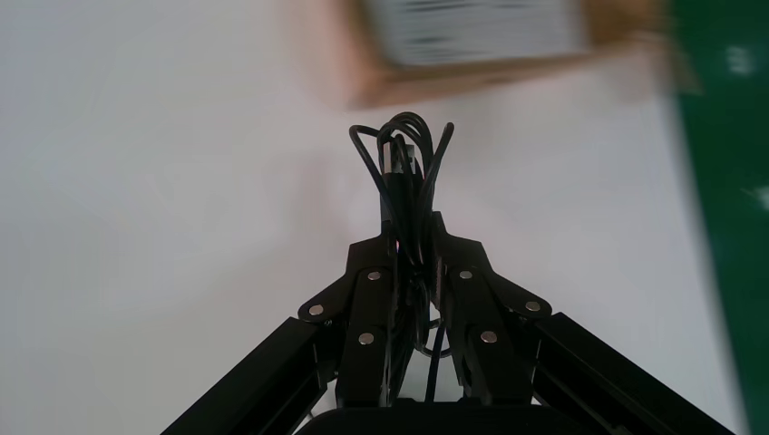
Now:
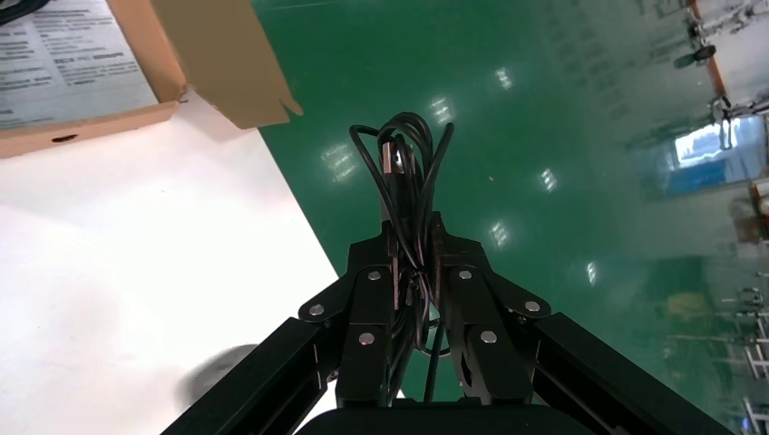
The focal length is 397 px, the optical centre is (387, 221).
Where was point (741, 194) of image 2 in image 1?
out of view
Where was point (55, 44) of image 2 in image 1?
out of view
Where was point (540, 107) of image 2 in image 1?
out of view
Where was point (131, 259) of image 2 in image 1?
[527, 249]
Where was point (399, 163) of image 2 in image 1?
moved
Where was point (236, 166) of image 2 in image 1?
[642, 140]
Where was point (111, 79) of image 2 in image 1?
[539, 3]
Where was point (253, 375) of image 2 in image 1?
on the gripper
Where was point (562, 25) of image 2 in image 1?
out of view
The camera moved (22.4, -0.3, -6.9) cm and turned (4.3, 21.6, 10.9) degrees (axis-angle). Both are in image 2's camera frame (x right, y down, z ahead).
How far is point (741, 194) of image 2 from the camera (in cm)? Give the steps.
Same point in image 1: out of view, so can't triangulate
Estimated depth ≈ 366.7 cm
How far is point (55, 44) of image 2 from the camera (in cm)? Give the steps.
Same point in image 1: out of view, so can't triangulate
Estimated depth ≈ 34.0 cm
